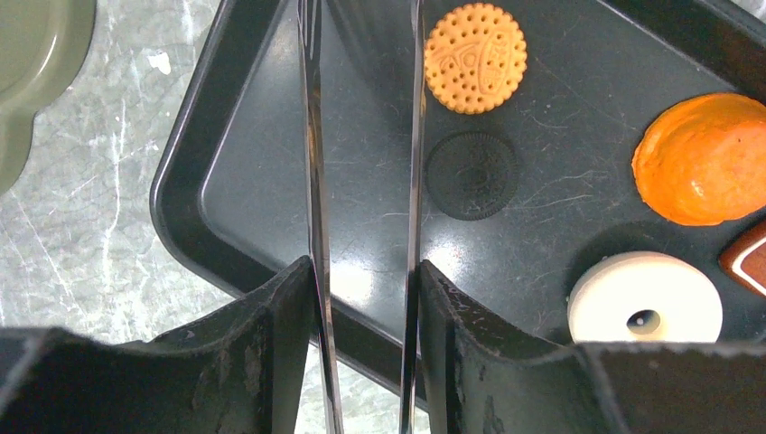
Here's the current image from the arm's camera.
Of the black tray at (629, 54) and the orange cookie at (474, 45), the object farther from the gripper's fingertips is the black tray.
To align with the gripper, the dark disc must be shifted in the image frame to the left.
Considering only the image's vertical axis, the way the dark disc lies from the black tray at (629, 54) is down.
